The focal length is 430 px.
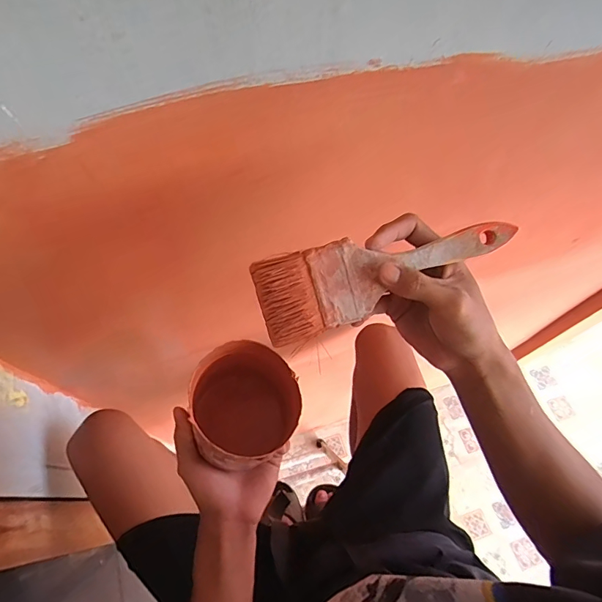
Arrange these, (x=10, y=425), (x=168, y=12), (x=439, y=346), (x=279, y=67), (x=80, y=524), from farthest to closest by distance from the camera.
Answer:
1. (x=80, y=524)
2. (x=10, y=425)
3. (x=439, y=346)
4. (x=279, y=67)
5. (x=168, y=12)

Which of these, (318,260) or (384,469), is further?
(384,469)

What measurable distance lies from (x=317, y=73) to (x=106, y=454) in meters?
0.564

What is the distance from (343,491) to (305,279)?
42.4 centimetres

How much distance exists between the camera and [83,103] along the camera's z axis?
0.289 m

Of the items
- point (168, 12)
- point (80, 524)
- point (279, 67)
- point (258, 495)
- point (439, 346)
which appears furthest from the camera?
point (80, 524)

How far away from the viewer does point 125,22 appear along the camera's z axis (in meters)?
0.255

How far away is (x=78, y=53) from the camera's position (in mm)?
260

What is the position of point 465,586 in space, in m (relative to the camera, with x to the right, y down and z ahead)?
(0.117, 0.203, 0.303)

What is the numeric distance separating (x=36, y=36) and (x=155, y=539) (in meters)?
0.580

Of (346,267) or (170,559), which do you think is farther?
(170,559)

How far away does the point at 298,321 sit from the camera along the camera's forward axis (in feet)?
1.021

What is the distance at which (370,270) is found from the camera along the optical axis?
31.8cm

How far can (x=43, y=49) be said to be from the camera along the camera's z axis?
0.832ft

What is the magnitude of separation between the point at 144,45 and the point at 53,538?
60.9 centimetres

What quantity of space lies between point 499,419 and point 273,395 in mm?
188

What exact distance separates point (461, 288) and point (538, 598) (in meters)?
0.202

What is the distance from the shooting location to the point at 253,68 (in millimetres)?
299

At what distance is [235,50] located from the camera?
286mm

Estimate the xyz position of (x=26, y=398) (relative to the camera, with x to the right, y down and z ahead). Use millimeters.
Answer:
(-378, 134, 587)

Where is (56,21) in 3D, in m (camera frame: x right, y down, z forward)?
(-0.140, -0.160, 0.244)

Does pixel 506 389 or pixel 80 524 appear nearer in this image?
pixel 506 389

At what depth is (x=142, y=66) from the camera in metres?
0.279
